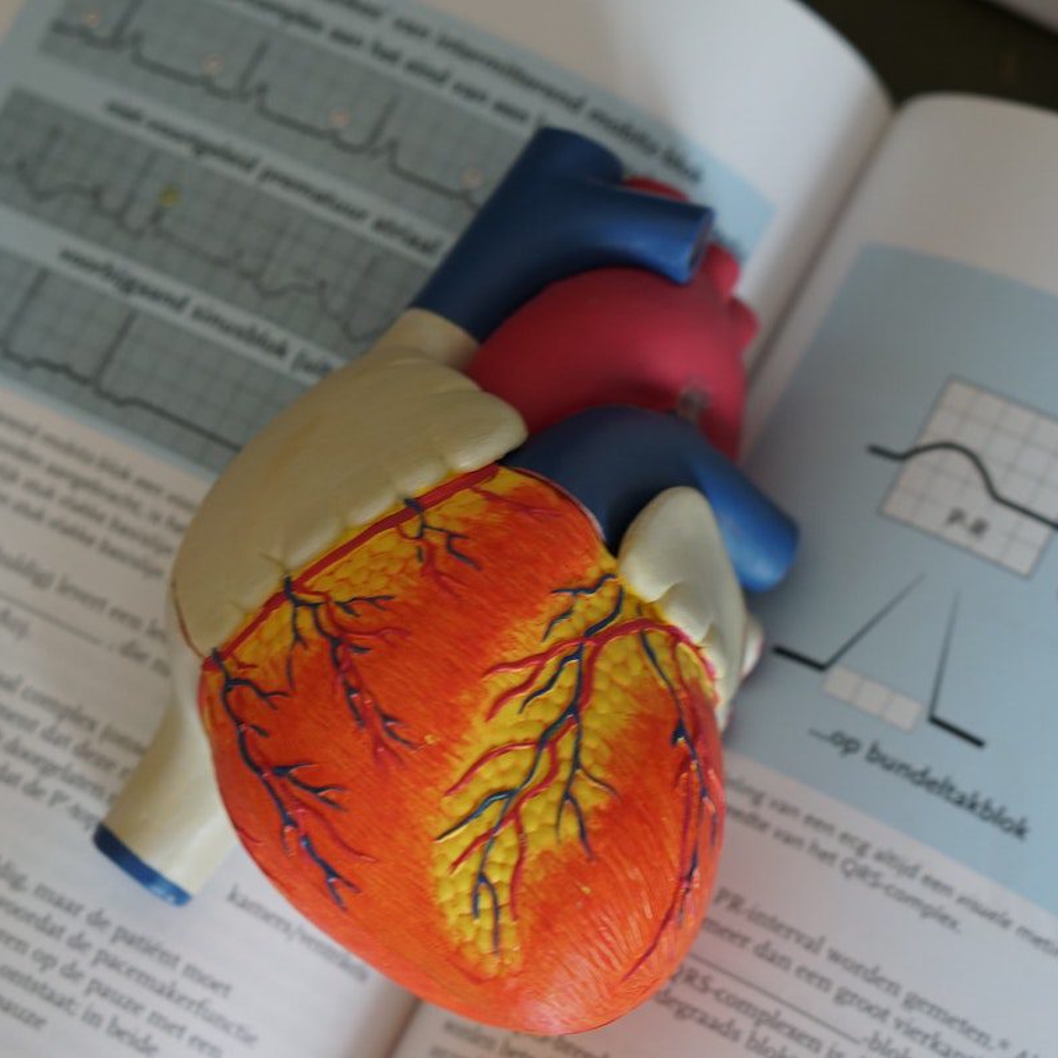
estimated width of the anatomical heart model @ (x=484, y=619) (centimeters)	7.3
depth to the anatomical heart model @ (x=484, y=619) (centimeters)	23.0
